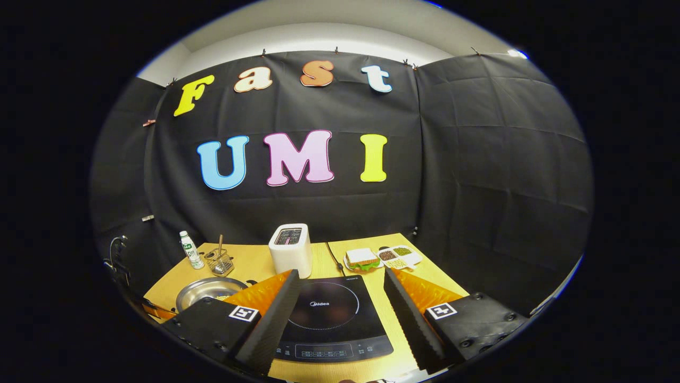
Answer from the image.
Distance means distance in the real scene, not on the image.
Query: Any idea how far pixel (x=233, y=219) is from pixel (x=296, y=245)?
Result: Estimated: 23.6 inches.
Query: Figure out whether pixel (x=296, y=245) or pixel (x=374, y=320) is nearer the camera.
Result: Pixel (x=374, y=320) is closer to the camera.
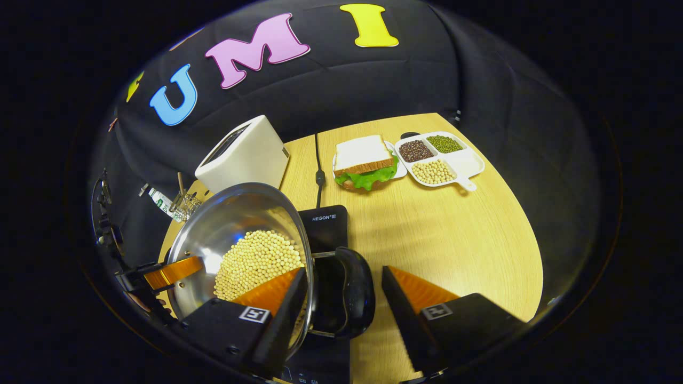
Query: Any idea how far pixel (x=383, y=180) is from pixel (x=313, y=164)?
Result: Estimated: 8.3 inches.
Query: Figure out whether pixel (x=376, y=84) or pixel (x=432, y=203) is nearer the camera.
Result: Pixel (x=432, y=203) is closer to the camera.
